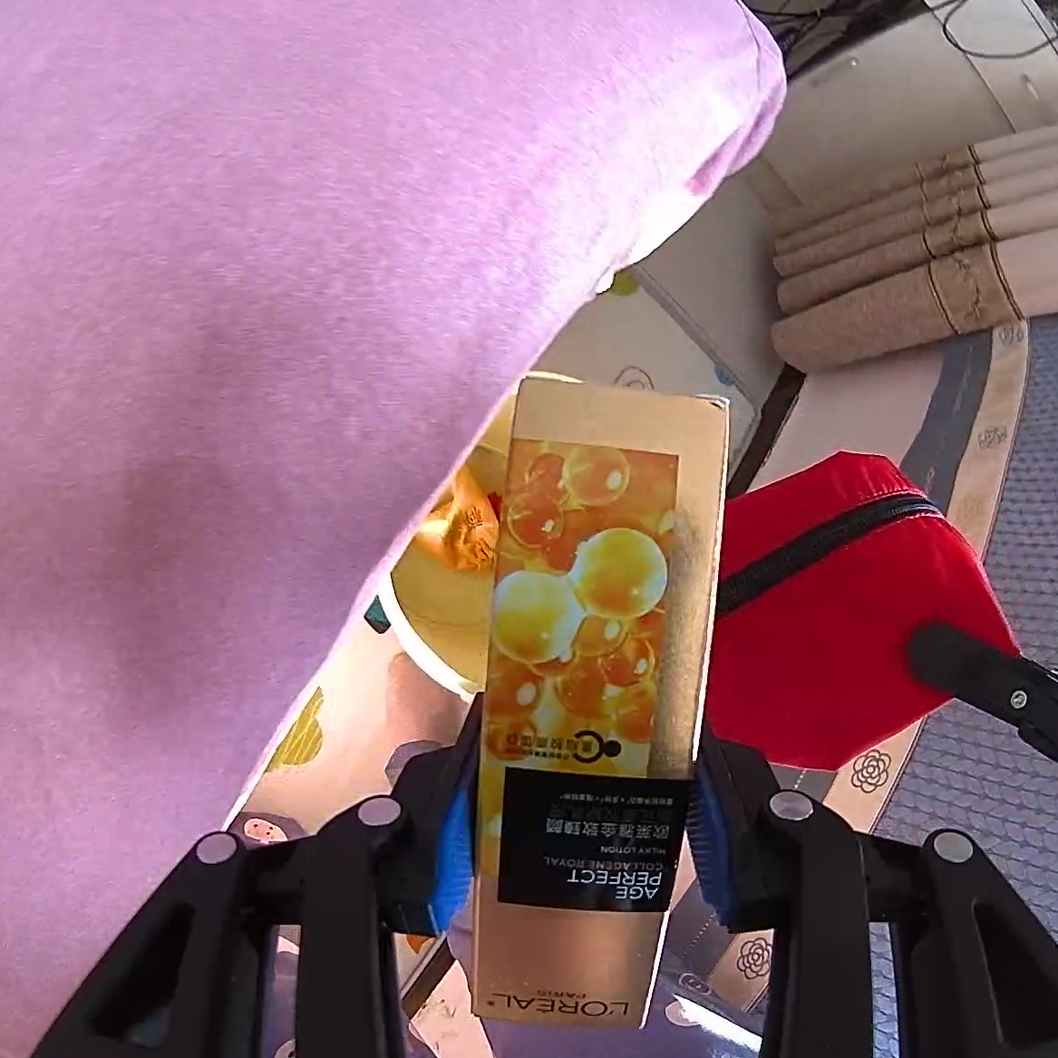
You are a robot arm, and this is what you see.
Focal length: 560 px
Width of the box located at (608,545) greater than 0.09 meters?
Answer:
No
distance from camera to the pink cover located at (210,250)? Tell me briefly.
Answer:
Approximately 0.138 meters.
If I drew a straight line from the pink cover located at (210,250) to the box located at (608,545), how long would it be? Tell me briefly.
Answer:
Roughly 0.175 meters.
